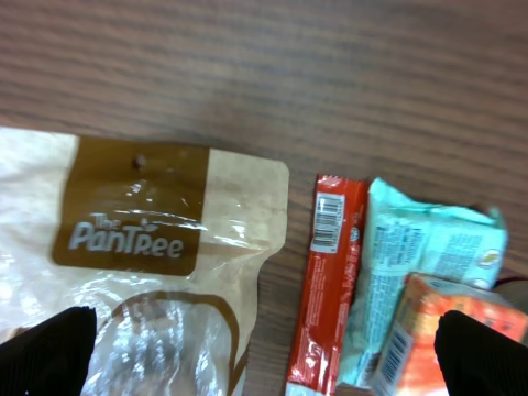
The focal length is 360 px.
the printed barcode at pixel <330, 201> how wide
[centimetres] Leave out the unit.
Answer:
1.5
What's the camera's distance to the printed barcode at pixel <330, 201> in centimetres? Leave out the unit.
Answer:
19.6
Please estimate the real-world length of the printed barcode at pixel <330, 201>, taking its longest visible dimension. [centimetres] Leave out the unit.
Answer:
3.3
